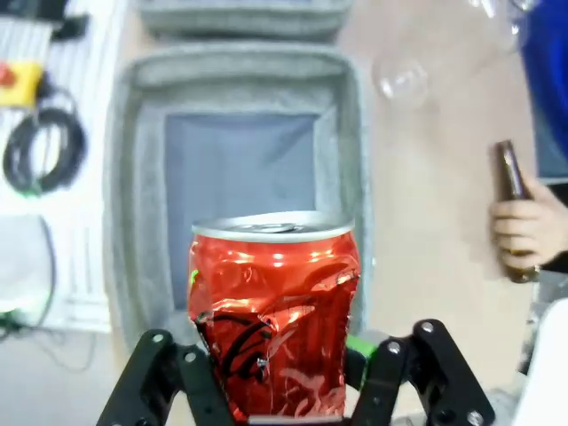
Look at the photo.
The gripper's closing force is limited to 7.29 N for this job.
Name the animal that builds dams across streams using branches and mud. The beaver
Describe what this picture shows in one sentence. A gripper holds a dented red can above a grey fabric bin on a tan surface, while a hand at the right holds a brown bottle.
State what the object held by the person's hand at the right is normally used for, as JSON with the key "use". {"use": "holding a drink"}
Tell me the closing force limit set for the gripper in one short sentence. The gripper's closing force is limited to 7.29 N.
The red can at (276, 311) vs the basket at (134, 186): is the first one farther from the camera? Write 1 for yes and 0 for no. 0
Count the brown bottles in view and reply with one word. One
